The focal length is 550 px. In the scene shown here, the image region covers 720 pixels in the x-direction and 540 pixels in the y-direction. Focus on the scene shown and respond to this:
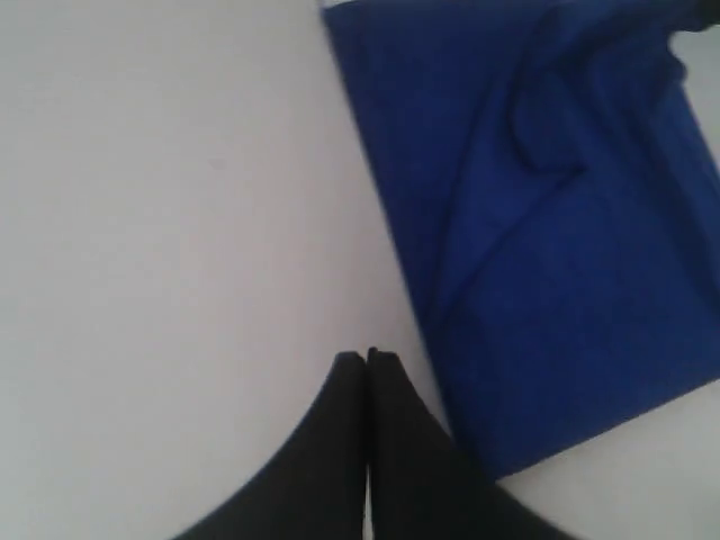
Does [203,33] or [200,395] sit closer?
[200,395]

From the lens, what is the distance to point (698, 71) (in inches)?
18.12

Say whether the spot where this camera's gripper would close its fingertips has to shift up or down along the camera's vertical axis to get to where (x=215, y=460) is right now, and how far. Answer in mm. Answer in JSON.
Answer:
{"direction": "down", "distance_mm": 80}

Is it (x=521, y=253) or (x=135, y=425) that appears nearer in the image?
(x=135, y=425)

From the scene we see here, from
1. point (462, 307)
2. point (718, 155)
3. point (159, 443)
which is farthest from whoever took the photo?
point (718, 155)

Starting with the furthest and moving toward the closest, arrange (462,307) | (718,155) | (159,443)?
1. (718,155)
2. (462,307)
3. (159,443)

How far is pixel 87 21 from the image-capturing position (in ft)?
1.20

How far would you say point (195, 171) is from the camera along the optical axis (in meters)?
0.35

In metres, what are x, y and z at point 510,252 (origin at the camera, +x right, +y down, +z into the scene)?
(0.102, 0.005, 0.370)

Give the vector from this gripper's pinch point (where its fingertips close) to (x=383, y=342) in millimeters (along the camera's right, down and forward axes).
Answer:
(14, 28, 218)

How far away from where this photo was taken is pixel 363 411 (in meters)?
0.09

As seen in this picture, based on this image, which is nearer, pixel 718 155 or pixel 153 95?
pixel 153 95

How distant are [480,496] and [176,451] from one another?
0.26m

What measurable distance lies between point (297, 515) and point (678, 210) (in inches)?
16.28

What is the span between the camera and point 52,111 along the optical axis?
0.34 metres

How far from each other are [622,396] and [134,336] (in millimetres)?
298

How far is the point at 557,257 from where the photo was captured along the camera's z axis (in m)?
0.38

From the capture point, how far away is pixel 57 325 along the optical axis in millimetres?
294

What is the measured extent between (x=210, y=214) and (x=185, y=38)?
0.13 m

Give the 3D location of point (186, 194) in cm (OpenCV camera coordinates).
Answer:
(-10.5, -3.1, 34.0)

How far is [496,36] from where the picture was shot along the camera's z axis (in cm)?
42.2

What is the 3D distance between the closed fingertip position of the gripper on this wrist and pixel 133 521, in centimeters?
21.2

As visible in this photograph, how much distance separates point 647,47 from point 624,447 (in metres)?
0.30

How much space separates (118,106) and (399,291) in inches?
8.34

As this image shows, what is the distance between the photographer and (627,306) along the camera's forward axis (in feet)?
1.22

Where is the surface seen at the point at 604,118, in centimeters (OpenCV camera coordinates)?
(18.0, -9.2, 40.8)

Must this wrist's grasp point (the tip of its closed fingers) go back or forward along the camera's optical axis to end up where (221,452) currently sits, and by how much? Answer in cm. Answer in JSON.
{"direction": "forward", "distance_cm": 17.2}
